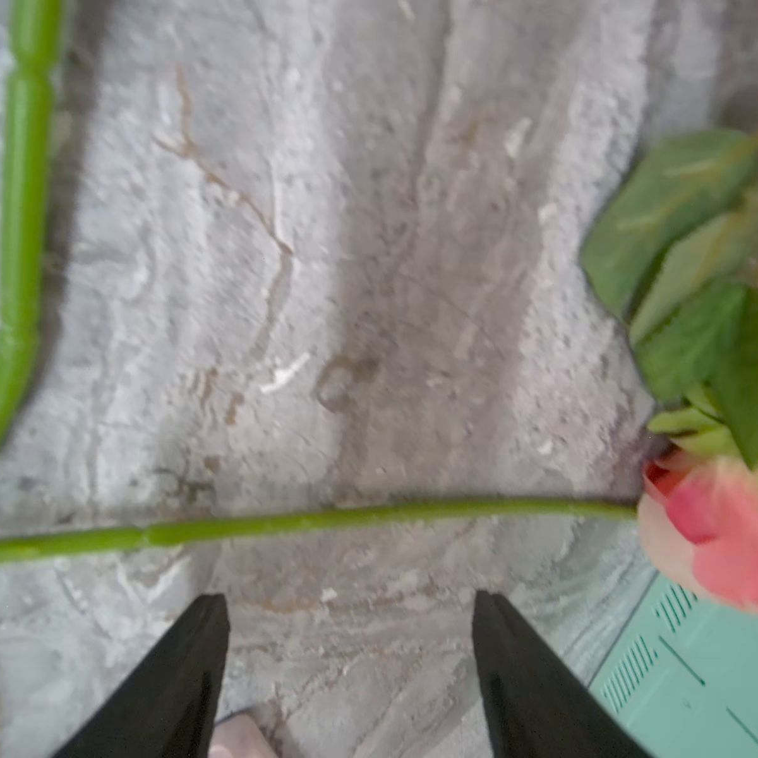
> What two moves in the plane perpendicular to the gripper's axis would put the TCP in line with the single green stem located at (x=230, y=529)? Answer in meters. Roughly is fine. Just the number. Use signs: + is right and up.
[-0.03, +0.00]
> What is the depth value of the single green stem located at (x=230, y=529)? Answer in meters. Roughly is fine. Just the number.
0.11
